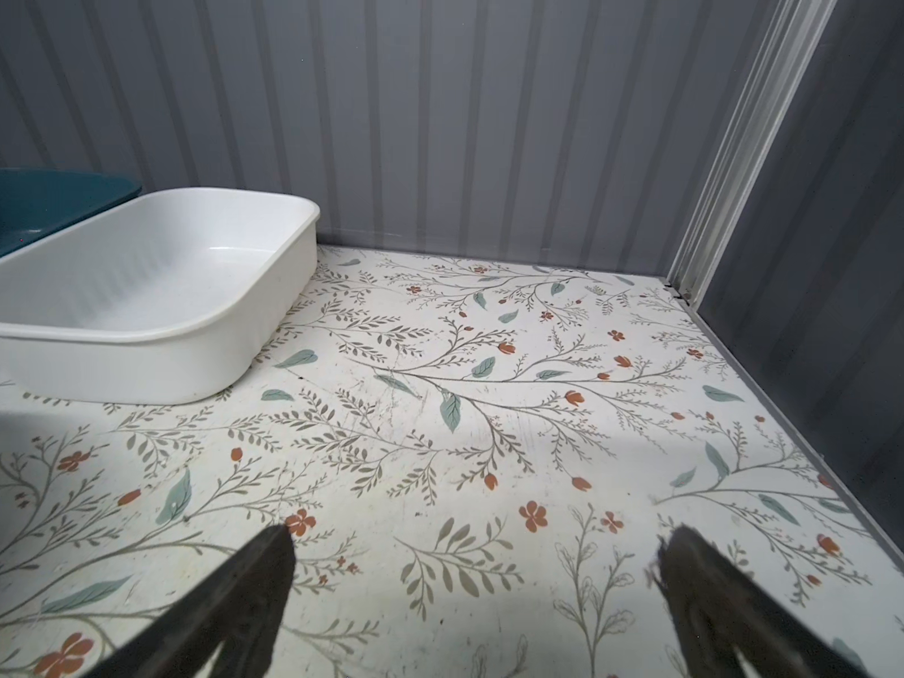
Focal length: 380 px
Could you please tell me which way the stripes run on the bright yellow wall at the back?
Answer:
The wall at the back is actually grey rather than yellow, and its stripes run roughly vertically.
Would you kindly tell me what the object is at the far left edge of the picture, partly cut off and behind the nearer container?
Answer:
It appears to be a dark teal plastic bin or tray.
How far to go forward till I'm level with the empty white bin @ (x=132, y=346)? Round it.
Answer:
Around 5 inches.
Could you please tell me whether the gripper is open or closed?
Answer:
It is open.
